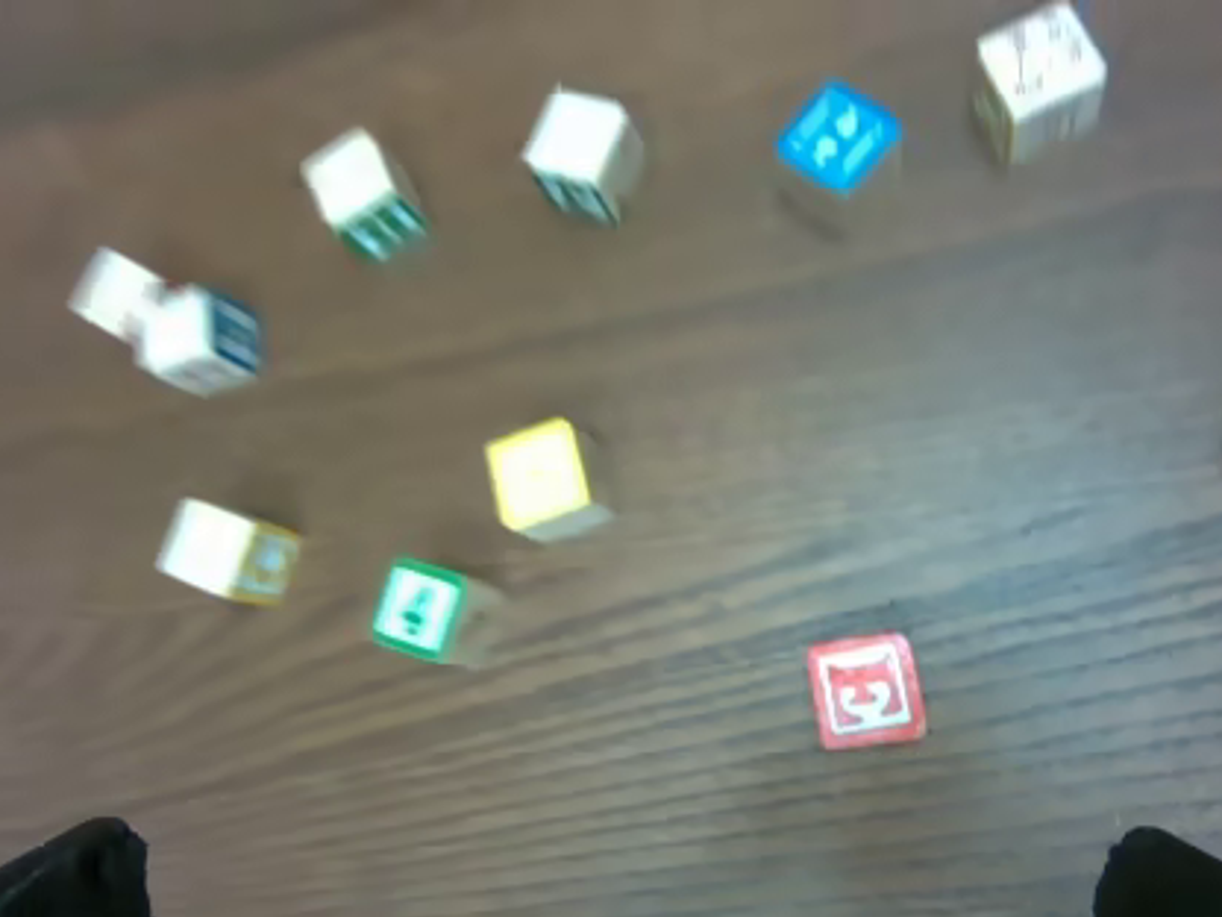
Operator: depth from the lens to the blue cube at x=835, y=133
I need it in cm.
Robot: Estimated at 31.0 cm.
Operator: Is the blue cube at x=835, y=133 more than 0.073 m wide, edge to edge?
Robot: no
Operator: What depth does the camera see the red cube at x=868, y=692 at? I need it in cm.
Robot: 27.4 cm, roughly.
